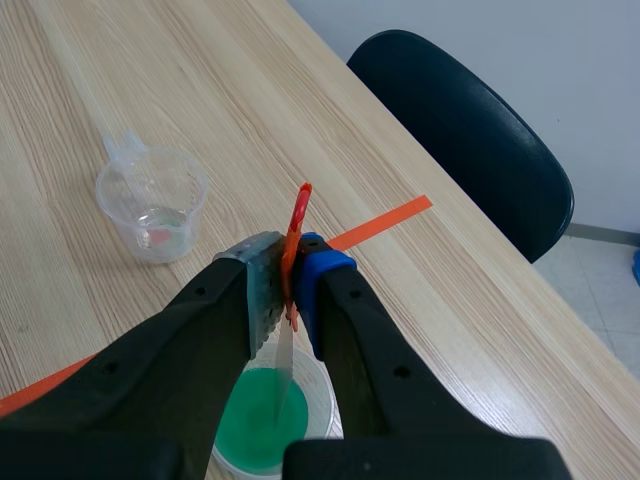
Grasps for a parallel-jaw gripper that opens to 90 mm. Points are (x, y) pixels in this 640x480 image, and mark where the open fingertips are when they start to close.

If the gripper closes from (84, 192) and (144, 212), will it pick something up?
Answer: Yes

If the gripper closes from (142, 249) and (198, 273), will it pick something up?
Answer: No

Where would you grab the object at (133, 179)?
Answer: [[161, 195], [193, 156]]

